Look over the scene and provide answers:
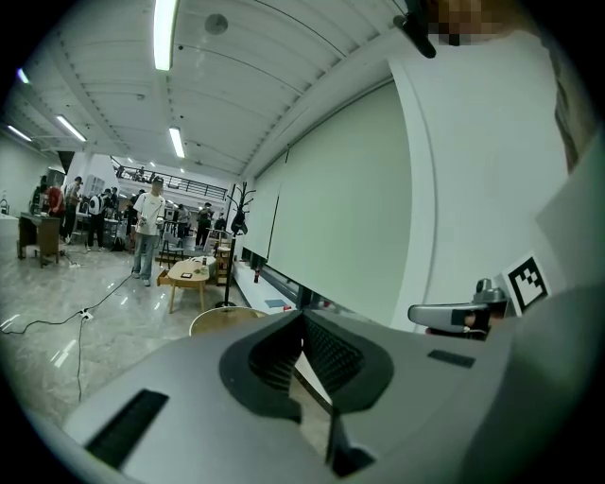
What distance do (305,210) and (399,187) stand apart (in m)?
0.905

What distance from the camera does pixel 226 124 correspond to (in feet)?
6.183

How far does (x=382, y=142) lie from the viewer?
31.86 inches

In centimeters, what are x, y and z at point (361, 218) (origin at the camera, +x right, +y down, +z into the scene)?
(38.6, -15.5, 90.6)

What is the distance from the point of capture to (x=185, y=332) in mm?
1015

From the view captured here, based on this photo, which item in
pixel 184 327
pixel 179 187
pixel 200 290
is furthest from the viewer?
pixel 179 187

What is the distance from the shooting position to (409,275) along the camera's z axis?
473mm

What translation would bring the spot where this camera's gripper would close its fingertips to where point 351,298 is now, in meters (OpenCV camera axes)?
(0.305, 0.318, 0.770)

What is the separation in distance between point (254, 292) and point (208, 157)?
11.924 feet

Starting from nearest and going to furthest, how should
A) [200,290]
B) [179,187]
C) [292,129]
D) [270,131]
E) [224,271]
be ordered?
[200,290]
[292,129]
[270,131]
[224,271]
[179,187]

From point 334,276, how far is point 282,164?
6.556 feet

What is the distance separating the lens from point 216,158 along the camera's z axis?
3.043 m

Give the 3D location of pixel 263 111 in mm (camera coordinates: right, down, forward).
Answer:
(-599, -1952, 1638)

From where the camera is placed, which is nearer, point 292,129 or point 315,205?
point 315,205

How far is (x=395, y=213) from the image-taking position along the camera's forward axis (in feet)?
2.367

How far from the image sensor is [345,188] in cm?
105.0

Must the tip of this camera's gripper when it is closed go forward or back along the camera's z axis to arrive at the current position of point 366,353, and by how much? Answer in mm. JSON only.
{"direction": "back", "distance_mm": 57}

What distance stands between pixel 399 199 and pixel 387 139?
47.6cm

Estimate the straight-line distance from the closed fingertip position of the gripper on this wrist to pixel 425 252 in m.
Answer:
0.551

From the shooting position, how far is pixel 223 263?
3.047m

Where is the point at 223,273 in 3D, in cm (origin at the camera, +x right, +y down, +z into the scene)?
(-179.8, 71.4, 292.7)

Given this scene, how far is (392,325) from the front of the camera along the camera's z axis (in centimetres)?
48.7

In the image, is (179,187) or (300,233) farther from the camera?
(179,187)

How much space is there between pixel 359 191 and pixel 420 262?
25.95 inches

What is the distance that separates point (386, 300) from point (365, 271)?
0.209 m

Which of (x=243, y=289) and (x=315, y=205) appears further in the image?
(x=243, y=289)

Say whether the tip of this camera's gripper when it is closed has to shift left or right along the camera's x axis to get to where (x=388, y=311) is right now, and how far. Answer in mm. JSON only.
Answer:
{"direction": "right", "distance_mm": 457}
